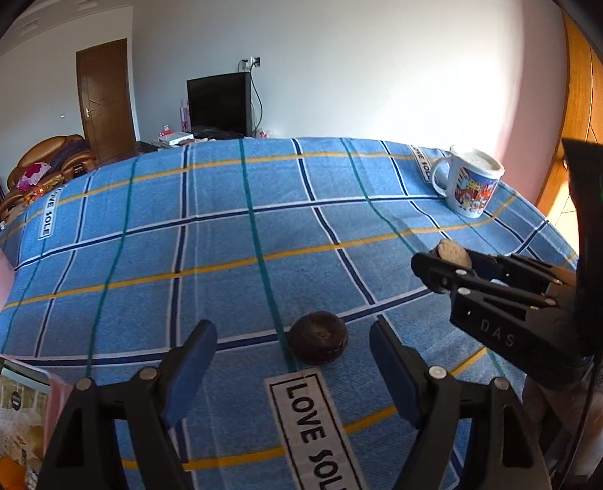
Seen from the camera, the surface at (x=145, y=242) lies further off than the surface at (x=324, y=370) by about 3.3 in.
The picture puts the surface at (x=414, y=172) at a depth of 14.7 in.
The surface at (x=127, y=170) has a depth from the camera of 10.3 in.
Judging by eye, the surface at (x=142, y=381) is 2.4 in from the camera.
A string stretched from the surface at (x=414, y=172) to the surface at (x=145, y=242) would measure 16.1 in.
